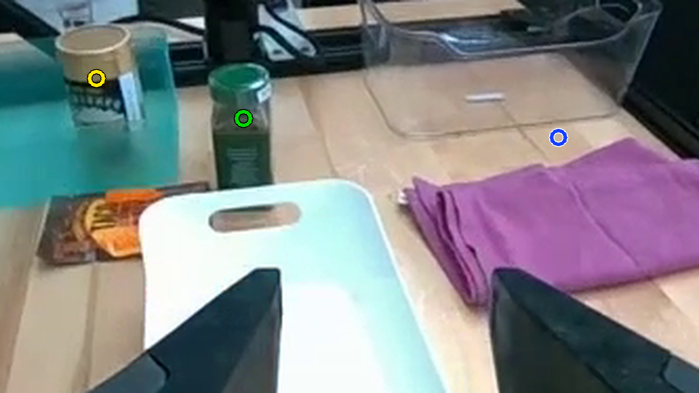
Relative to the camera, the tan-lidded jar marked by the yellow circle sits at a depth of 0.51m.
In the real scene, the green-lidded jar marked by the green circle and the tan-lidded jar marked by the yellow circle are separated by 0.13m, point to point.
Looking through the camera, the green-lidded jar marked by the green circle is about 0.48m away.
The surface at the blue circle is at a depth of 0.63m.
